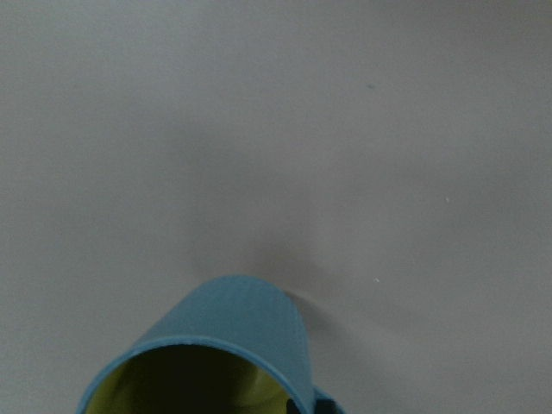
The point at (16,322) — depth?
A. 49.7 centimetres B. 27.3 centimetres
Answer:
B.
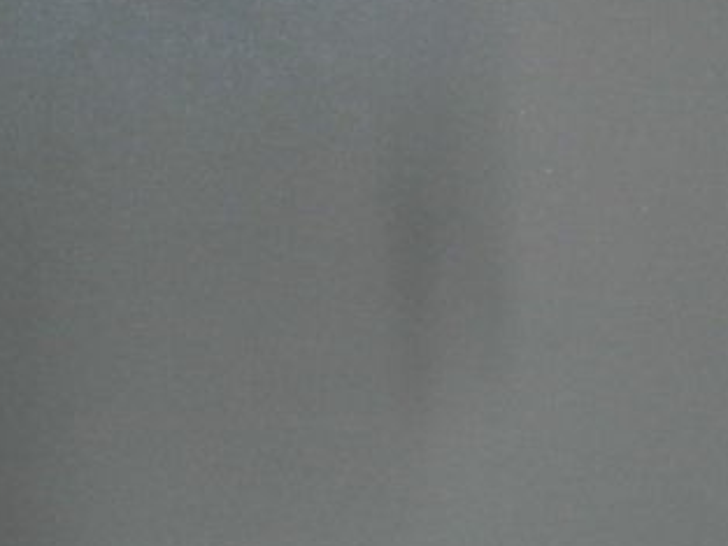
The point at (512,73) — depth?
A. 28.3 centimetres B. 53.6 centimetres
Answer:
A.
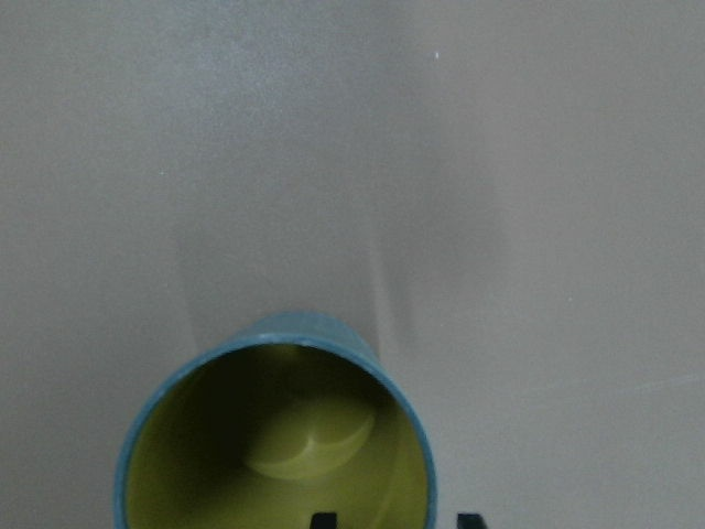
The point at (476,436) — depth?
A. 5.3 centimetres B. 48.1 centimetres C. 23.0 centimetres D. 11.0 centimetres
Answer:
C.
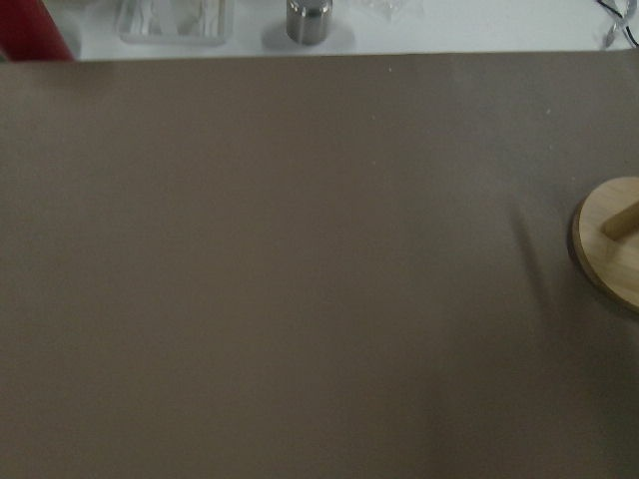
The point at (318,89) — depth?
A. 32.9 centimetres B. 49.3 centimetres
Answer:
B.
